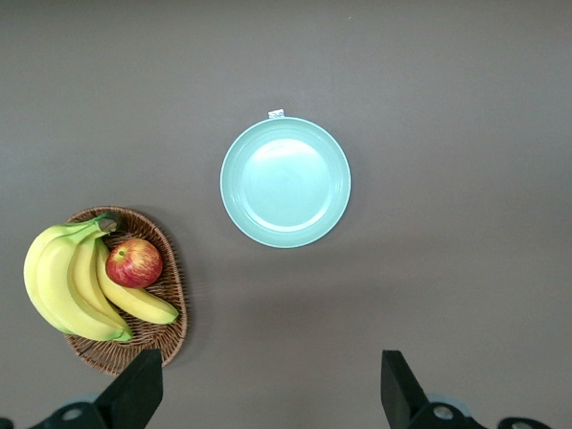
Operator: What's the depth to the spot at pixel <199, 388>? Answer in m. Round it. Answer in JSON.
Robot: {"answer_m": 0.63}
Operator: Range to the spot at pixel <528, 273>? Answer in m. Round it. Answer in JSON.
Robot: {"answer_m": 0.58}
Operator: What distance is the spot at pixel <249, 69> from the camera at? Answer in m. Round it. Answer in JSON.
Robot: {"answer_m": 0.57}
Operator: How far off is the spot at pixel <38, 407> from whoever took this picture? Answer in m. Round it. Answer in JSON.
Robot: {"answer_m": 0.65}
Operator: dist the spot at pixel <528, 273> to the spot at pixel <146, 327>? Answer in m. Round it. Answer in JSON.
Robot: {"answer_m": 0.63}
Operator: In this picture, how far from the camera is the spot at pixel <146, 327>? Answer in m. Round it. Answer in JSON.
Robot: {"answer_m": 0.61}
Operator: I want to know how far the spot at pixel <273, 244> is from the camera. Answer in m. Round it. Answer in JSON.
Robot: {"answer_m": 0.57}
